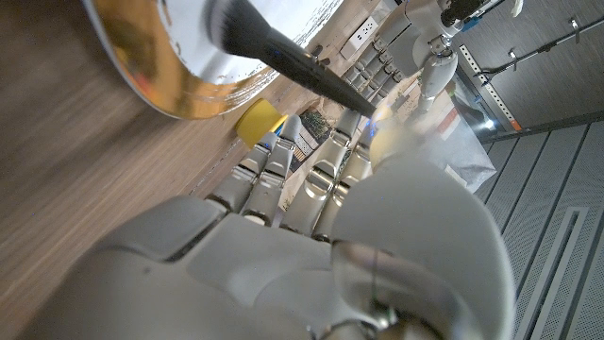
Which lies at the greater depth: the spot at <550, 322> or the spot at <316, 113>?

the spot at <550, 322>

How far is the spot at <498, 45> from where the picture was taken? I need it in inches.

about 61.1 inches

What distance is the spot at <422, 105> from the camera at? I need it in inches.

about 14.4 inches

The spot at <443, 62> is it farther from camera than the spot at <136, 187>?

yes

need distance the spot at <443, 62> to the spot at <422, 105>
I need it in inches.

about 3.0 inches

